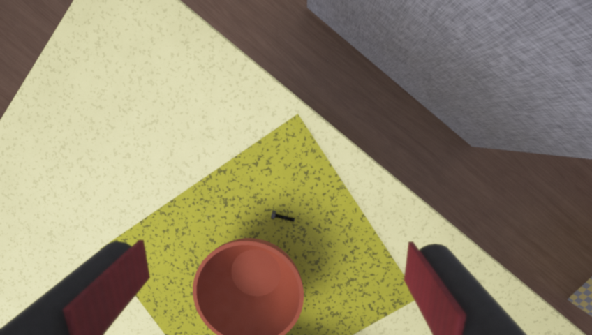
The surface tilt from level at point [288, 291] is 53 degrees.
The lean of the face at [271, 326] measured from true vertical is 19 degrees.
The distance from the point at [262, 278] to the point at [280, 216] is 77 mm.
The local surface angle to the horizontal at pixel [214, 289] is 57 degrees.
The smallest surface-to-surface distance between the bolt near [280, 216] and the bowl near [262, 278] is 27 mm.
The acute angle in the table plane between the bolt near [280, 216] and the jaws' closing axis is 13 degrees.
